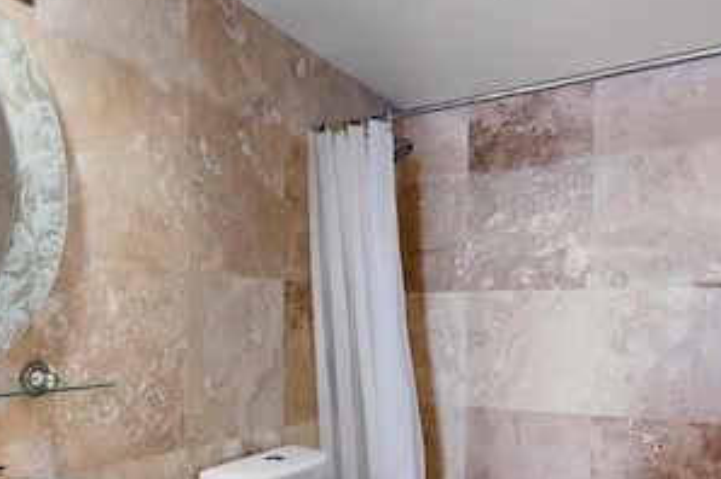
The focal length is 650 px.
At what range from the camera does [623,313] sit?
2.34 m

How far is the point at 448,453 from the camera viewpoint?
2.50 meters

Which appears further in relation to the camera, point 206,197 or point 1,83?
point 206,197

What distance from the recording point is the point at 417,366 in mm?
2606

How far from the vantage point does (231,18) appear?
192 cm

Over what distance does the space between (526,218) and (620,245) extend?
0.33 metres

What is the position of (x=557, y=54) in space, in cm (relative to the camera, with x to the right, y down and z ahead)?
(63, -58, 238)

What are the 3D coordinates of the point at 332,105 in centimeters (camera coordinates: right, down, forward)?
(-11, -45, 240)

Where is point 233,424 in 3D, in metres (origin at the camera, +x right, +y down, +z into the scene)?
(-0.36, 0.52, 1.74)

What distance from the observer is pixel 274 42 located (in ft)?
6.90

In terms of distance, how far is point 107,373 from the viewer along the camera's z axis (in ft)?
4.52

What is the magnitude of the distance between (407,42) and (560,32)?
1.51ft

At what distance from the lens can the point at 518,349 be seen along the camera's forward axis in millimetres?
2452

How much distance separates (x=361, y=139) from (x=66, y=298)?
1.12 m

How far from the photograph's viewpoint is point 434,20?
2.11m

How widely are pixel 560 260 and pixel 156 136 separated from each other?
59.1 inches

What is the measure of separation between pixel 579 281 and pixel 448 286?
0.46 metres

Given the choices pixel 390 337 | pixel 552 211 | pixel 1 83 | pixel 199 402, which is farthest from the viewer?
pixel 552 211

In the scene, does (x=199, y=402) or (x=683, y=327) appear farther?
(x=683, y=327)

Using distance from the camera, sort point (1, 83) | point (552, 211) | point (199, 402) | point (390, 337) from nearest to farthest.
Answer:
point (1, 83), point (199, 402), point (390, 337), point (552, 211)

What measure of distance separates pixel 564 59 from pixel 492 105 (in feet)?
1.00

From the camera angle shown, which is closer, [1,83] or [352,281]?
[1,83]

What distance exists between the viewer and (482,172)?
2604 millimetres
